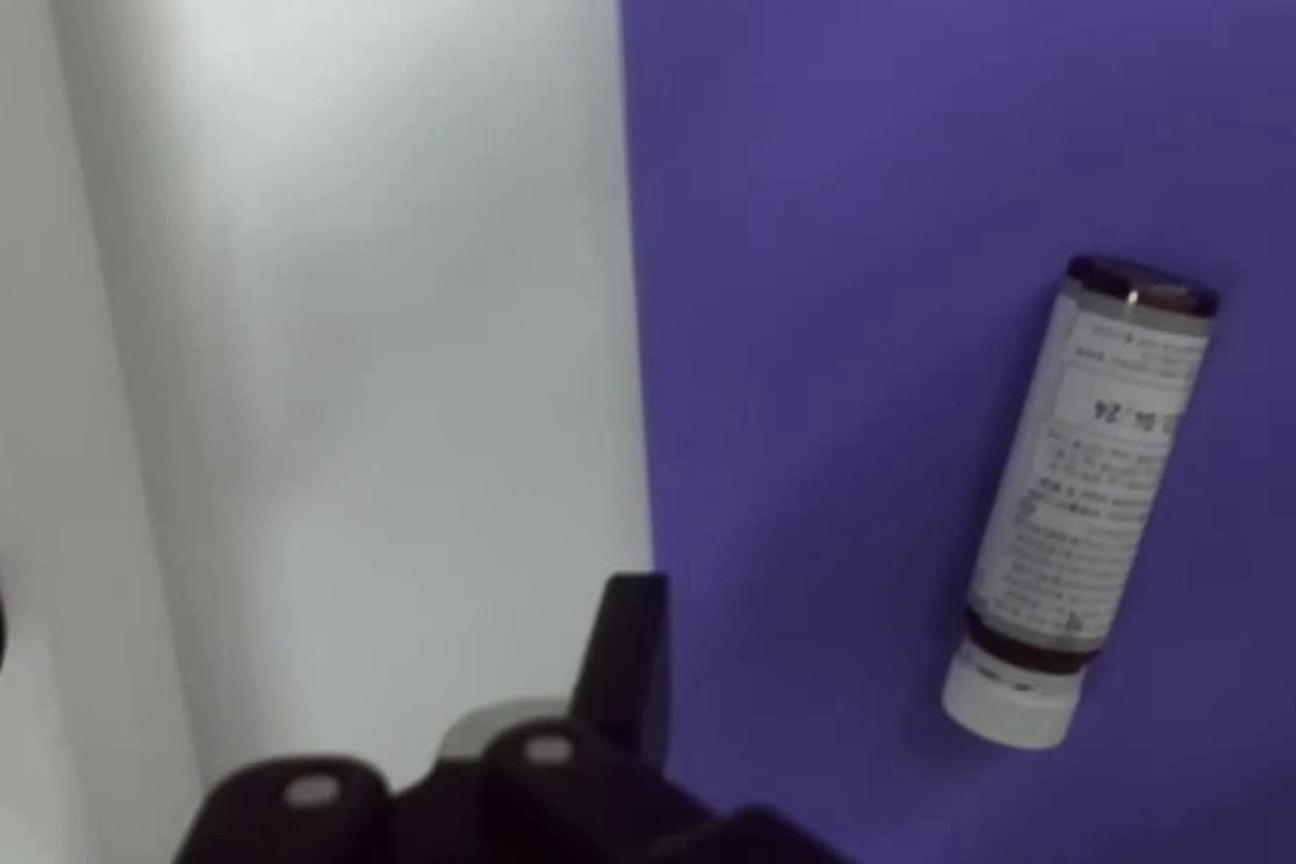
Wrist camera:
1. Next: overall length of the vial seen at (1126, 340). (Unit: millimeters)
close to 85 millimetres
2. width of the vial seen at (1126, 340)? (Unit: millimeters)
Approximately 24 millimetres.
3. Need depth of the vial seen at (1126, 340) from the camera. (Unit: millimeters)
Roughly 209 millimetres.
